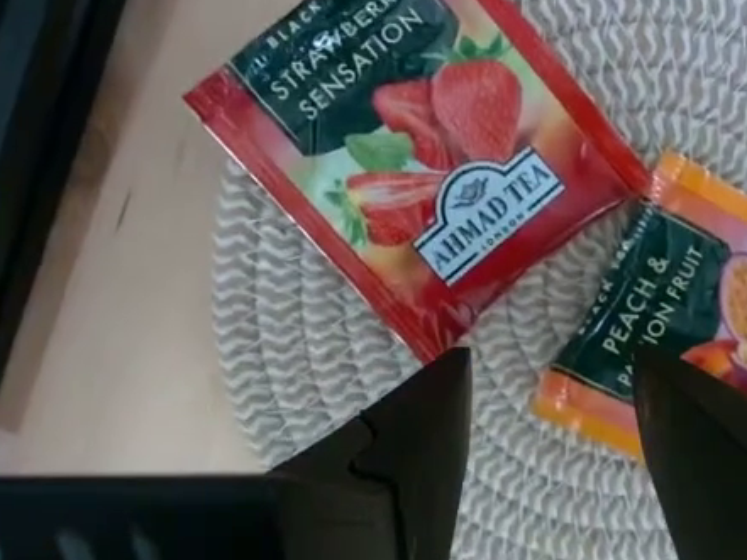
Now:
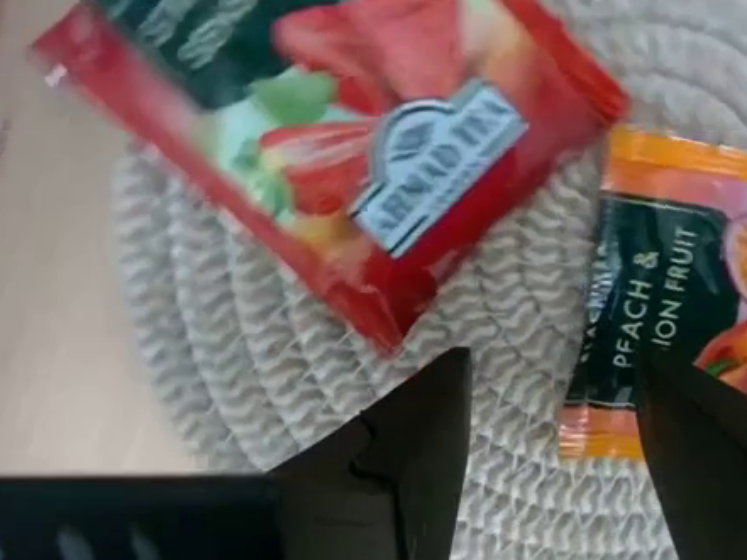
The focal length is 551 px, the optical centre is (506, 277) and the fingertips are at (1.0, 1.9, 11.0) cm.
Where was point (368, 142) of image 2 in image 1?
[435, 191]
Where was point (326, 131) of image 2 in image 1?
[401, 178]
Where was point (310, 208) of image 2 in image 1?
[382, 239]
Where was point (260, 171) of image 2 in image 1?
[343, 206]
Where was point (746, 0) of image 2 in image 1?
[740, 97]
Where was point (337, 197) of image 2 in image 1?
[405, 232]
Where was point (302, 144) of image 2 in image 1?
[380, 188]
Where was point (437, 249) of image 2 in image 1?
[482, 282]
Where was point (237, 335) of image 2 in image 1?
[301, 339]
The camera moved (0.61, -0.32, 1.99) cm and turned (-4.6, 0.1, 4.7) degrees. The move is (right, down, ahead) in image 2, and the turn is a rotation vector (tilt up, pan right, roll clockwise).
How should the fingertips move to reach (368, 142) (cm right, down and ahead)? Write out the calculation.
Same point in image 1: (435, 191)
Lens distortion: small
Without the rotation = (435, 191) rotated by (4.6, -0.1, -4.7) degrees = (424, 151)
Shift in x = 424 - 368 = 56 px
Pixels from centre = 424 - 506 = -82 px
Depth = (focal length * move right - pixels from centre * move ahead) / shift = (551 * 0.61 - (-82) * 1.99) / 56 = (336.11 - (-163.18)) / 56 = 499.29 / 56 = 8.9 cm
Right of the camera = (x - centre x) * depth / focal length = (368 - 506) * 8.9 / 551 = -2.2 cm
Down from the camera = (y - centre y) * depth / focal length = (142 - 277) * 8.9 / 551 = -2.2 cm
From the fingertips = (right, down, depth) - fingertips = (-2.2, -2.2, 8.9) - (1.0, 1.9, 11.0) = (-3.2, -4.1, -2.1) cm
Between the fingers? no
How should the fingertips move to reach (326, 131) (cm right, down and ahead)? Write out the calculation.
Same point in image 1: (401, 178)
Lens distortion: small
Without the rotation = (401, 178) rotated by (4.6, -0.1, -4.7) degrees = (388, 141)
Shift in x = 388 - 326 = 62 px
Pixels from centre = 388 - 506 = -118 px
Depth = (focal length * move right - pixels from centre * move ahead) / shift = (551 * 0.61 - (-118) * 1.99) / 62 = (336.11 - (-234.82)) / 62 = 570.93 / 62 = 9.2 cm
Right of the camera = (x - centre x) * depth / focal length = (326 - 506) * 9.2 / 551 = -3.0 cm
Down from the camera = (y - centre y) * depth / focal length = (131 - 277) * 9.2 / 551 = -2.4 cm
From the fingertips = (right, down, depth) - fingertips = (-3.0, -2.4, 9.2) - (1.0, 1.9, 11.0) = (-4.0, -4.3, -1.8) cm
Between the fingers? no
